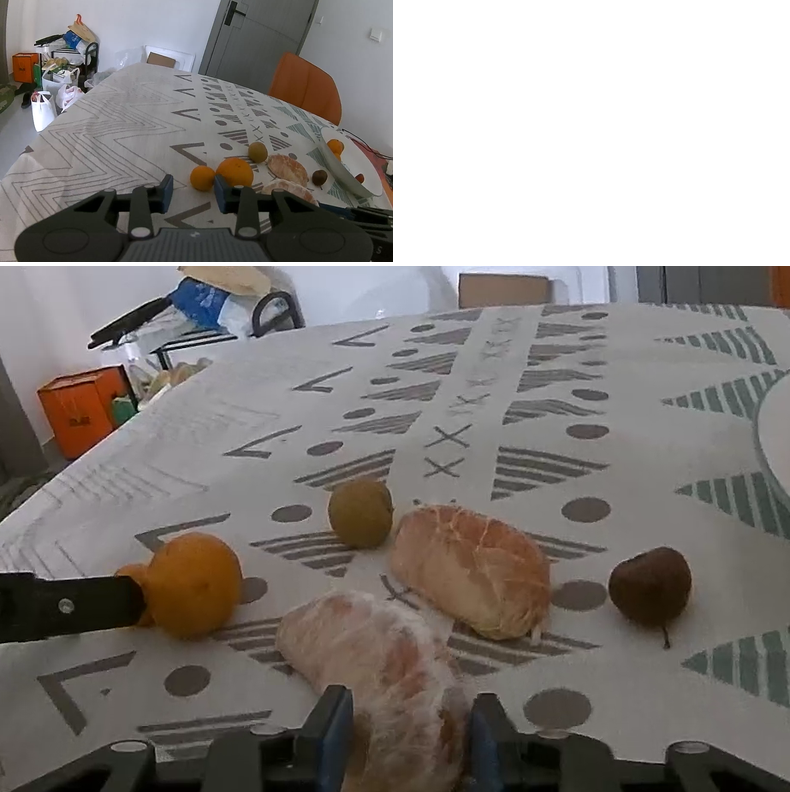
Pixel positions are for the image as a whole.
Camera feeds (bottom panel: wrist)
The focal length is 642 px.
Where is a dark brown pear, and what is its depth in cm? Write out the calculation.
Location: (649, 585)
Edge pixels: (633, 624), (665, 547)
Apparent span = sqrt((665 - 633)**2 + (624 - 547)**2) = 83 px
Physical span ~ 2.5 cm
Distance = focal length * physical span / apparent span = 642 * 2.5 / 83 = 19.3 cm
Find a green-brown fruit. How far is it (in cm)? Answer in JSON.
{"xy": [360, 513], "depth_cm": 24.1}
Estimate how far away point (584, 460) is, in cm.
25.9
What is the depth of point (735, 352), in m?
0.322
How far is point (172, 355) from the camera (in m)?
1.840
